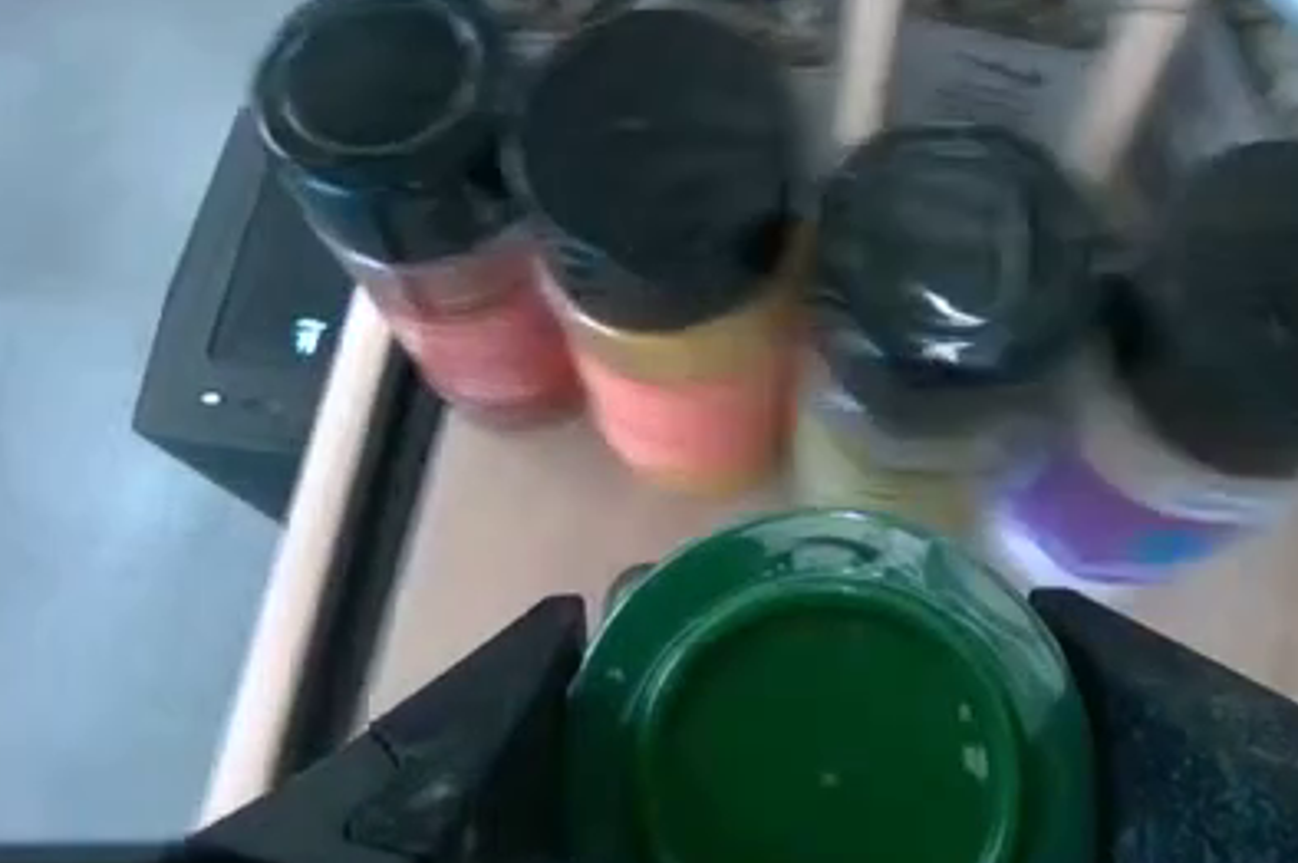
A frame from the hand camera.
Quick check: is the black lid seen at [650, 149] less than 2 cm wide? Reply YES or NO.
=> NO
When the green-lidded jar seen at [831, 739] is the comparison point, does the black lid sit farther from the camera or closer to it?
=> Farther
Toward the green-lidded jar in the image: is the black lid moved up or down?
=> Down
